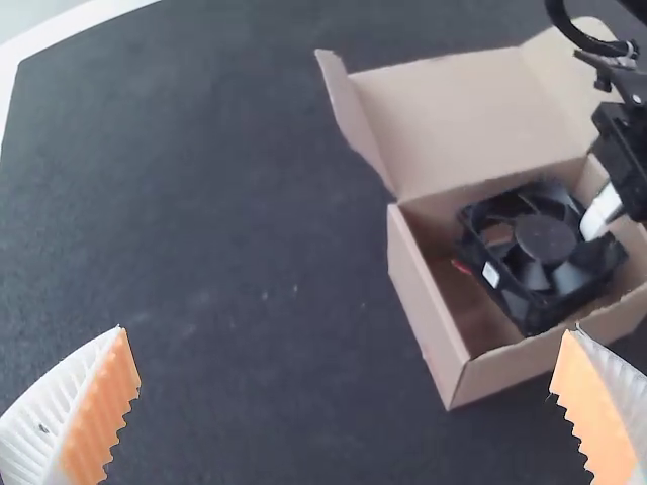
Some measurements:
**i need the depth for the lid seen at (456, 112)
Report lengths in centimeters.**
about 41.6 centimeters

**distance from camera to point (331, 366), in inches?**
about 16.2 inches

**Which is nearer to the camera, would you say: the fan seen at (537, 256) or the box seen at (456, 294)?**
the fan

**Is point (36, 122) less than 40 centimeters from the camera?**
no

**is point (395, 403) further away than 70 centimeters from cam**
no

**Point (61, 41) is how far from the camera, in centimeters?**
about 74.4 centimeters

